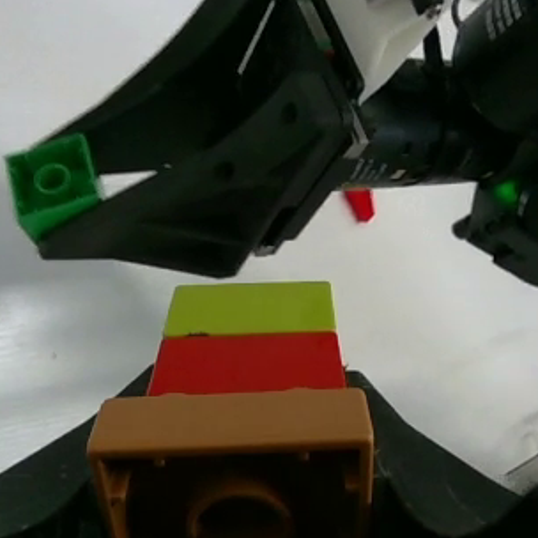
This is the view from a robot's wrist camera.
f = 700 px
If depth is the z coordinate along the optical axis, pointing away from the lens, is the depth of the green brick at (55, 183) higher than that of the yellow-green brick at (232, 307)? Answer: yes
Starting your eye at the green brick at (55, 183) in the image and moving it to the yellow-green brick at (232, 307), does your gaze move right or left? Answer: right
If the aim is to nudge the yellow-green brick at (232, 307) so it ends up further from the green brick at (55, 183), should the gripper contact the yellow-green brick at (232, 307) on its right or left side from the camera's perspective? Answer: left
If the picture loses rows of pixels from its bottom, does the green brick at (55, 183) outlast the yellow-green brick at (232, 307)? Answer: yes
